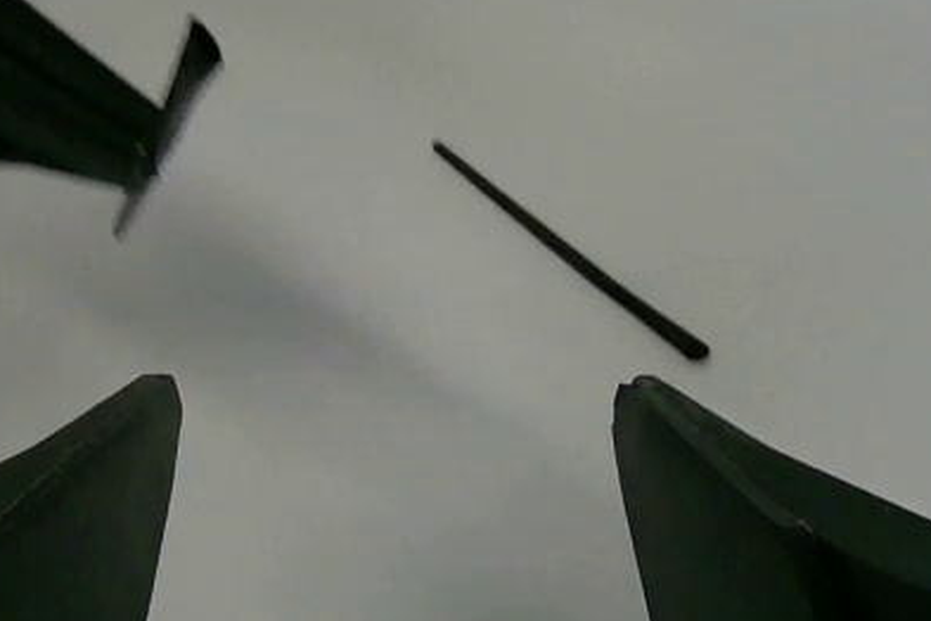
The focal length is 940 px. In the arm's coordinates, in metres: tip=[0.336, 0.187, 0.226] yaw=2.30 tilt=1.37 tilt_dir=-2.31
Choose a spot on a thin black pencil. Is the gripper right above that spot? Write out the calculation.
Thin black pencil: at (657, 321)
Going straight down, the gripper lands at: (686, 600)
Gap right in the picture ~ 0.004 m
Gap up in the picture ~ 0.110 m
Picture right, in the arm's axes = (cos(yaw), sin(yaw)) = (cos(2.30), sin(2.30)) = (-0.666, 0.746)
Picture up, in the arm's axes = (-sin(yaw), cos(yaw)) = (-0.746, -0.666)
Move = gap right * picture right + gap up * picture up = 0.004 * (-0.666, 0.746) + 0.110 * (-0.746, -0.666) = (-0.085, -0.070) m
Goal = tip + move = (0.336, 0.187) + (-0.085, -0.070) = (0.251, 0.117) m
Length of the move = sqrt((-0.085)**2 + (-0.070)**2) = 0.110 m
Lined up (within 0.02 m)? 0.110 >= 0.02, so no
